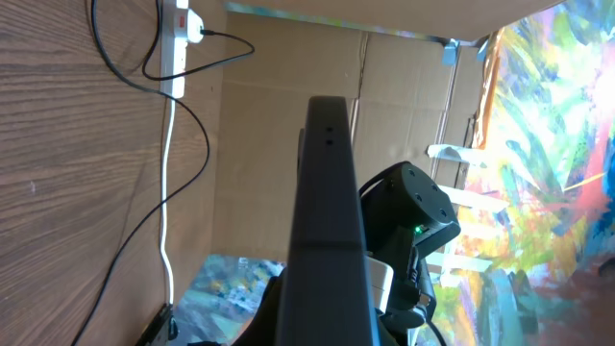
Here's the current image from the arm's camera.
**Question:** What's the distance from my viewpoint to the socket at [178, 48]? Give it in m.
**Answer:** 0.565 m

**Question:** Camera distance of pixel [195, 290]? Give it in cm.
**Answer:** 112.0 cm

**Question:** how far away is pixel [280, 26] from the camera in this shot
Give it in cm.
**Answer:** 97.0 cm

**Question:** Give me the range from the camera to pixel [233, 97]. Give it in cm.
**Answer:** 100.8 cm

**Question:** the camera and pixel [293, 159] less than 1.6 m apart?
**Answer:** yes

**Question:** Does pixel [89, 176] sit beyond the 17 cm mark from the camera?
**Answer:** yes

